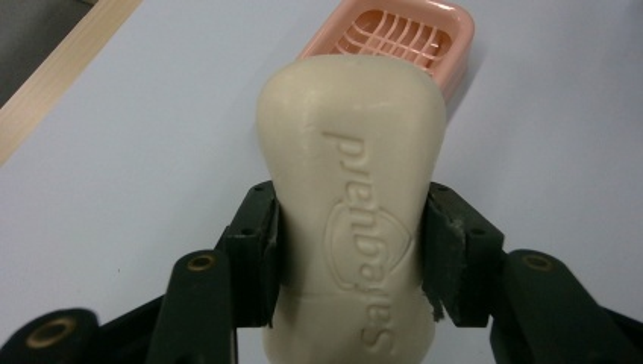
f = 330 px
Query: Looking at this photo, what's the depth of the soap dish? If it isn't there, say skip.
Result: About 20.2 cm.
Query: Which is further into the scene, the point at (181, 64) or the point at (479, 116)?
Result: The point at (181, 64).
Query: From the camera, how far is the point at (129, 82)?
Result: About 28.2 cm.
